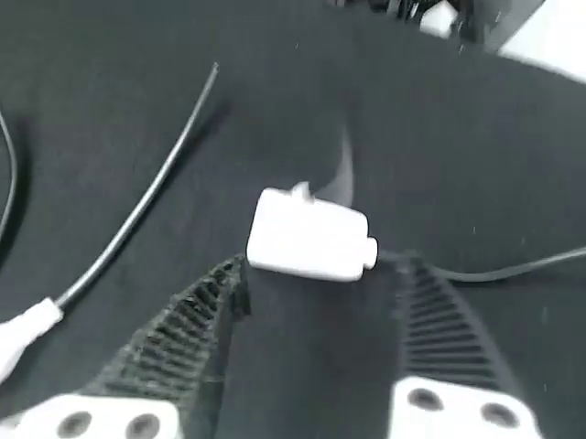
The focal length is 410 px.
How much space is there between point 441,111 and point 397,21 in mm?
67

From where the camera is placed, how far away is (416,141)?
0.23 meters

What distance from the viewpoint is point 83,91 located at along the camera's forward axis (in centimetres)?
20.3

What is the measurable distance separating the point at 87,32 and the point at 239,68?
79 millimetres

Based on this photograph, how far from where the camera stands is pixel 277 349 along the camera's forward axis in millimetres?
176

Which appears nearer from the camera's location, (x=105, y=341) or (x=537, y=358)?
(x=105, y=341)

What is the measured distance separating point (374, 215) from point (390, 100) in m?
0.07

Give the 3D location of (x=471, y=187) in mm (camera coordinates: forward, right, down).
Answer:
(222, 98, -14)

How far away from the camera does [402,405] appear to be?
0.247ft

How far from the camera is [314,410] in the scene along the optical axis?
0.17 metres

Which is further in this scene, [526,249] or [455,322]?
[526,249]

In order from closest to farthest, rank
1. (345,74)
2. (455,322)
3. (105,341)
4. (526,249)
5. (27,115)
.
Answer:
(455,322), (105,341), (27,115), (526,249), (345,74)

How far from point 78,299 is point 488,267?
18.8 cm

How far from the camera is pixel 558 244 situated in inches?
8.59

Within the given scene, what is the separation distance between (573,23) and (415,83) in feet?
2.57

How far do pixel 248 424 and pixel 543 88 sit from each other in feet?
0.83

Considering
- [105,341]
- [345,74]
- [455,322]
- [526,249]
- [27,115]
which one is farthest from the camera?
[345,74]

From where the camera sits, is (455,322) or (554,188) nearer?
(455,322)

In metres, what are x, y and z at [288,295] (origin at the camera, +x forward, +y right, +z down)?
(0.185, 0.001, 0.037)

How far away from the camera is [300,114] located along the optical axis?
0.722 ft

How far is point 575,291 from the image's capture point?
0.690ft

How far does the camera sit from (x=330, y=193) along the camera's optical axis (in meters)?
0.21

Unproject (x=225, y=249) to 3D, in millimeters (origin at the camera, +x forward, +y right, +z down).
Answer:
(187, -28, 16)
